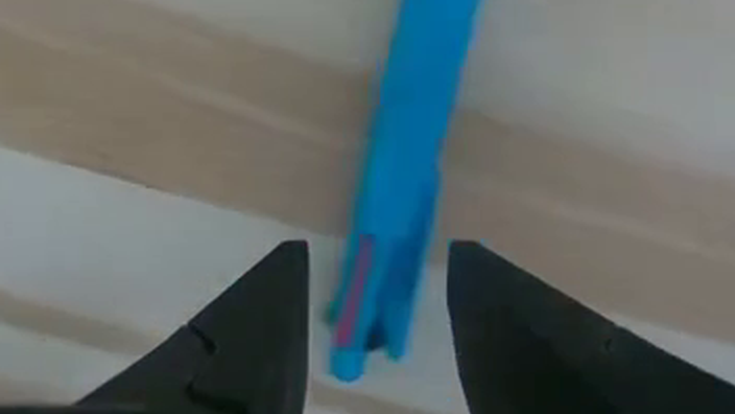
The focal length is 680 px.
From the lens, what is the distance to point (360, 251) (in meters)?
0.140

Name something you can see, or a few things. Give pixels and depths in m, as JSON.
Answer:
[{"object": "blue pen", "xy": [418, 84], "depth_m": 0.128}]

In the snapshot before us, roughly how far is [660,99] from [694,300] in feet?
0.160

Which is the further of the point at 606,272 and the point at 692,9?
the point at 606,272

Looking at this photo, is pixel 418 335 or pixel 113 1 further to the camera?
pixel 418 335

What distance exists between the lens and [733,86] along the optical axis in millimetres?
141

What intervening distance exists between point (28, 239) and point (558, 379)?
0.123 metres

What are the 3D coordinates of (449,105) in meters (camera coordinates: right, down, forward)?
(0.016, -0.020, 0.131)

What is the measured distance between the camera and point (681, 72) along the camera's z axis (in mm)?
139

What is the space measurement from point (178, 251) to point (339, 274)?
0.119 ft

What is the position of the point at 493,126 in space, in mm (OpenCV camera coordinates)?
(26, -17, 142)

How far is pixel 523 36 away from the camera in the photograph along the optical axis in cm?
13.5

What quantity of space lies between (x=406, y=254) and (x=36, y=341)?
9.1 centimetres

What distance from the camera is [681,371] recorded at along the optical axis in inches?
2.73

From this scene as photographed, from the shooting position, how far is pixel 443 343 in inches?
6.41

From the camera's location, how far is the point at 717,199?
15.0 centimetres

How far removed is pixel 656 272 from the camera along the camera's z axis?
6.18 inches
